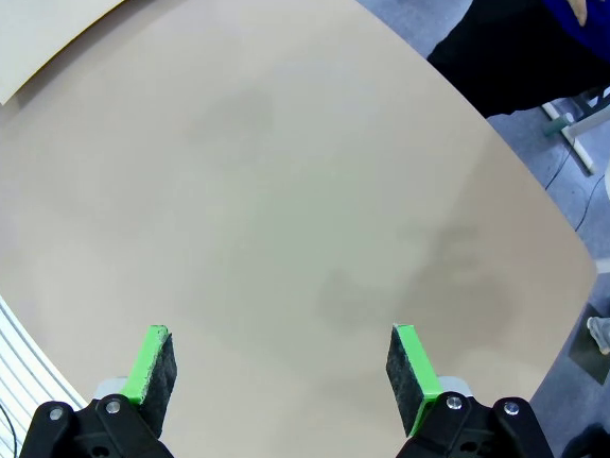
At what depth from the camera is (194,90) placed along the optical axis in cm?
40.9

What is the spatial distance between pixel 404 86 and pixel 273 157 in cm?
20.2

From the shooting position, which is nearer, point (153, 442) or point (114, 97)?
point (153, 442)

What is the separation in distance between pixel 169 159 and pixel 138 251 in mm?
103

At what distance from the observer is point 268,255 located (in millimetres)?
401

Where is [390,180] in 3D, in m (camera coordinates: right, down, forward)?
(0.100, -0.057, 0.438)

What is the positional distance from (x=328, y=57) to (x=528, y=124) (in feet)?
5.137

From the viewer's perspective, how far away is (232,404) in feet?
1.217

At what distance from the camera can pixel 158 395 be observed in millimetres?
117

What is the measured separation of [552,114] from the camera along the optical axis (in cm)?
159.4

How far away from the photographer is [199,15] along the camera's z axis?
0.429 metres

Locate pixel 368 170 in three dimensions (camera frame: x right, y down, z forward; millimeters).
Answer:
(73, -67, 435)

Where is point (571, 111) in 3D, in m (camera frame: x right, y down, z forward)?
(1.434, -0.648, 1.656)

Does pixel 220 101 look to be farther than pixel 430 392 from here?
Yes

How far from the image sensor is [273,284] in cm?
39.7

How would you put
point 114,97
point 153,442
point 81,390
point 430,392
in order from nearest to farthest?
point 153,442 → point 430,392 → point 81,390 → point 114,97

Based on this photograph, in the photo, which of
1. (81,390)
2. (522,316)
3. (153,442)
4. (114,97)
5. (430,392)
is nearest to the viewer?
(153,442)

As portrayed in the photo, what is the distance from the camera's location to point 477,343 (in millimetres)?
425

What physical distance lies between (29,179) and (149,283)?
0.199 m

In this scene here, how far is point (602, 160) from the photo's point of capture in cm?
163.5

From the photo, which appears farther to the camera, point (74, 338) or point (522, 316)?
point (522, 316)

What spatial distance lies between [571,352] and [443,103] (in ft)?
5.217

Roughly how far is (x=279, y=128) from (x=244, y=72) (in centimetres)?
8.3
